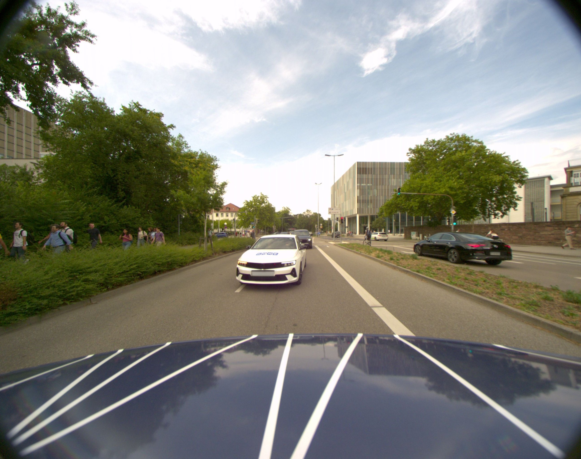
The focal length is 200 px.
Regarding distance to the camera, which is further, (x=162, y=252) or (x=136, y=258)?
(x=162, y=252)

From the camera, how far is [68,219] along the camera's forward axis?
10297 mm

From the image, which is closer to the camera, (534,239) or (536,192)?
(534,239)

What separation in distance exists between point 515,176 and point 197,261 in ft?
120

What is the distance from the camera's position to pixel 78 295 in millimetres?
4298

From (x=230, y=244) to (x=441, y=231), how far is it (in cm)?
3069

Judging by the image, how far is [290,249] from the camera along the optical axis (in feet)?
24.0

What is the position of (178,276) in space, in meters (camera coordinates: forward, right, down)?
(7.79, -4.31, 1.70)

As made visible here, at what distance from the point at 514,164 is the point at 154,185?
40766 millimetres

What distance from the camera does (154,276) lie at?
23.5 ft

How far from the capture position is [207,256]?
1206 cm

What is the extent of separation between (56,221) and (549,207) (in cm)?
8001

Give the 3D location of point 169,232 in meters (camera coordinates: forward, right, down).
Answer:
(19.40, -11.62, 0.04)

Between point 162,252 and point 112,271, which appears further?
point 162,252

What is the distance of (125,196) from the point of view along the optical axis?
16511 millimetres

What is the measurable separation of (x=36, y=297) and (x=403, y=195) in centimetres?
3377

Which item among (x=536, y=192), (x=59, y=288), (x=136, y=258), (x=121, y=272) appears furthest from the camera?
(x=536, y=192)

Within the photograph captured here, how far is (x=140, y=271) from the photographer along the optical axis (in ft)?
20.3

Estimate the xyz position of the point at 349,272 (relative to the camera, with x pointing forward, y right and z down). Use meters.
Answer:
(7.85, 2.23, 1.57)

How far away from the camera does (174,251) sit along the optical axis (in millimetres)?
8124

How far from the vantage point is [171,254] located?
25.7 ft

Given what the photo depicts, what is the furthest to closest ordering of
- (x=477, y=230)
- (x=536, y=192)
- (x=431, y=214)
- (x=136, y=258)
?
(x=536, y=192) → (x=431, y=214) → (x=477, y=230) → (x=136, y=258)

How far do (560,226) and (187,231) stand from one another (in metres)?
34.9
